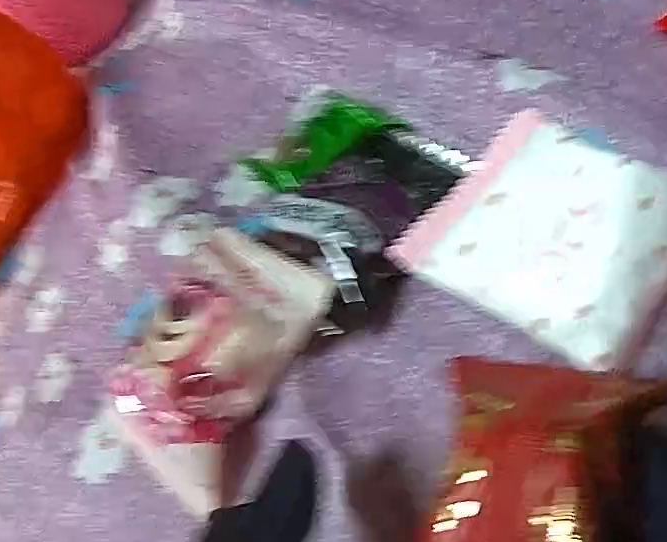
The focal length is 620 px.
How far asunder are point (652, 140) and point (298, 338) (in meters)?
0.105

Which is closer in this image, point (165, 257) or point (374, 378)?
point (374, 378)

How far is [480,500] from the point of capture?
99 mm

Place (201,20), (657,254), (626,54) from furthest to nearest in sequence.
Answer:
(201,20)
(626,54)
(657,254)

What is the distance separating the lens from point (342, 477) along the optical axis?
0.455 ft

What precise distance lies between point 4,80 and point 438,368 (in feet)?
0.810

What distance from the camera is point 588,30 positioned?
0.184 m

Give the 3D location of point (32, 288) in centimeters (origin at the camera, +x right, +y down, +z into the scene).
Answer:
(-12.9, 0.6, 23.9)

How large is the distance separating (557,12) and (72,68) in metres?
0.303

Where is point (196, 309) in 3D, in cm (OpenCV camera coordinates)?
(-3.5, 0.9, 15.5)

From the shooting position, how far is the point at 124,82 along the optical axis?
0.304 metres

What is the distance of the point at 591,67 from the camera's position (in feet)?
0.574

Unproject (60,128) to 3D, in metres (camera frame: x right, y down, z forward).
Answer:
(-0.138, -0.069, 0.280)

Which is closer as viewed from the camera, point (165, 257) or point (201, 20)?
point (165, 257)

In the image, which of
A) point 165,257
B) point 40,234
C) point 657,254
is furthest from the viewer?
point 40,234

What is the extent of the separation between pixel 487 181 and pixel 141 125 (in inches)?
6.76

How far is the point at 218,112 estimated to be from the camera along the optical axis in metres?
0.244

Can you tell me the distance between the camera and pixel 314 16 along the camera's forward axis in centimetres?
23.4

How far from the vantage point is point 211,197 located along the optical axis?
0.212 meters

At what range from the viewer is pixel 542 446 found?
9.6 cm

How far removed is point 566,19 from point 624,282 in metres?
0.120

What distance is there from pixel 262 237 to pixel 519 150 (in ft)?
0.242

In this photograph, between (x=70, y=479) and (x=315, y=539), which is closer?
(x=315, y=539)
